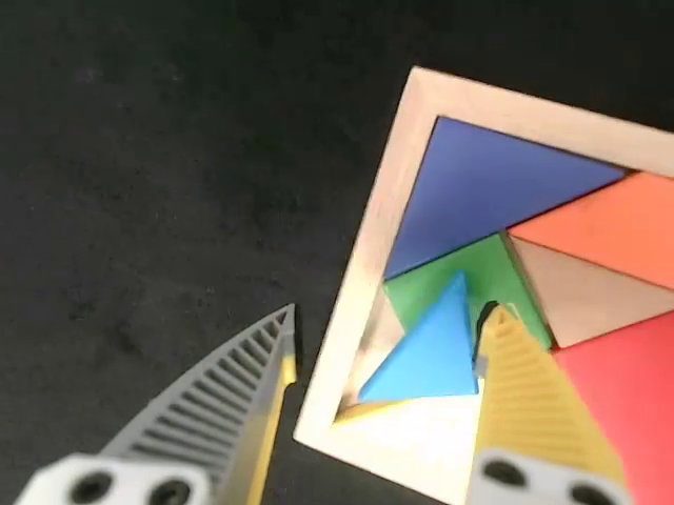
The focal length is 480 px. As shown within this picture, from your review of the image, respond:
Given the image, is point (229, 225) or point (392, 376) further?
point (229, 225)

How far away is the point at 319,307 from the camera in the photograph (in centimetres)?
14.9

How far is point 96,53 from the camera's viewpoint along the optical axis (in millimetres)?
146

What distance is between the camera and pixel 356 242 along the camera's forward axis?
14.1 cm

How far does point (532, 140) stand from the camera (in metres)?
0.121

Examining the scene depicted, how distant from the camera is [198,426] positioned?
0.282 ft

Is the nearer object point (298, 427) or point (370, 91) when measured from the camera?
point (370, 91)

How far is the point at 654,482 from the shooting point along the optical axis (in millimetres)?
132

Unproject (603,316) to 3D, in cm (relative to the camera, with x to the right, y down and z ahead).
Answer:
(7.3, 1.8, 12.6)

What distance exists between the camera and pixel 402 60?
0.126m

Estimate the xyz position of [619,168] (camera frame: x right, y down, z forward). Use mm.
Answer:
(72, -19, 117)

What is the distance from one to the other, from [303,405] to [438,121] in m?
0.098

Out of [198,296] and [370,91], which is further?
[198,296]

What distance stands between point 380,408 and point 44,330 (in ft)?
0.412

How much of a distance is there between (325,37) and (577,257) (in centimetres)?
8.8

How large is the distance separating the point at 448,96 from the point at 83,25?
0.362ft

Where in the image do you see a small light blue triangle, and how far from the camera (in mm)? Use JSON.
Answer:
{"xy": [427, 348], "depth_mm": 124}

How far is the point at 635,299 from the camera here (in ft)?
0.405
